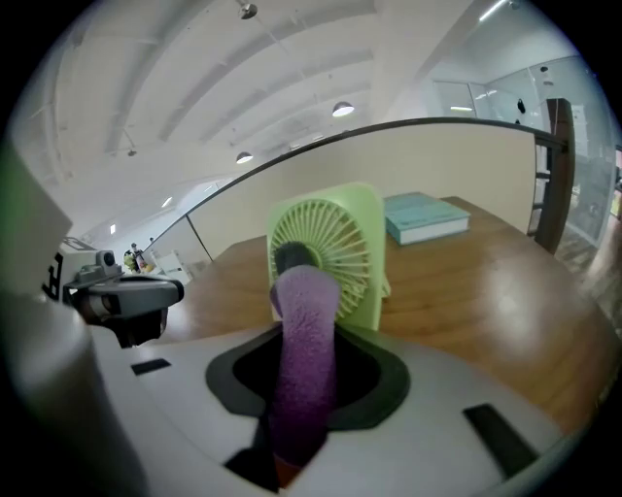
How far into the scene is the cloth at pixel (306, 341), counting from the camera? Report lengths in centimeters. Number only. 7.4
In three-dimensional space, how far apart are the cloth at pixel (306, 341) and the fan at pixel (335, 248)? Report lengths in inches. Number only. 2.8
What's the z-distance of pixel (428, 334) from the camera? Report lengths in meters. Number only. 0.115
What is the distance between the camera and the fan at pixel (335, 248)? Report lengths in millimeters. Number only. 117
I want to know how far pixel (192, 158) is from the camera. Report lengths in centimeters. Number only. 310.5
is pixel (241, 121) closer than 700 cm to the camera yes
